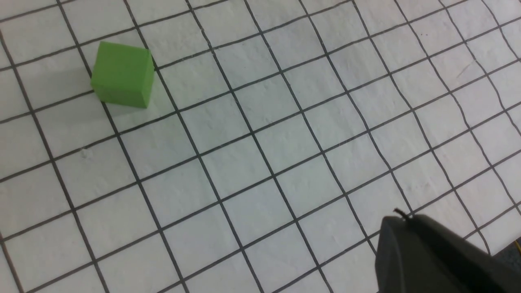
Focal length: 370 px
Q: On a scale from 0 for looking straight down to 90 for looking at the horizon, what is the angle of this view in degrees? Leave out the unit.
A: 18
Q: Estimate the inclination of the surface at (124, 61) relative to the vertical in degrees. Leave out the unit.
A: 90
